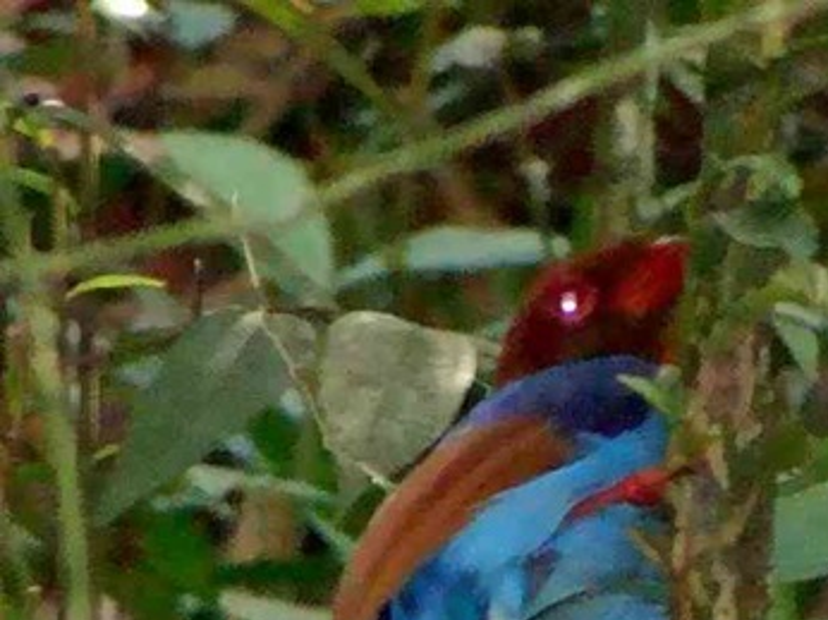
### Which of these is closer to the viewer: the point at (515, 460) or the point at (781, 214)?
the point at (781, 214)

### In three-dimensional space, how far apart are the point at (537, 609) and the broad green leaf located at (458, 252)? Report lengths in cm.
16.5 centimetres

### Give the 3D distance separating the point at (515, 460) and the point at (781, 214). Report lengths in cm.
23.2 centimetres

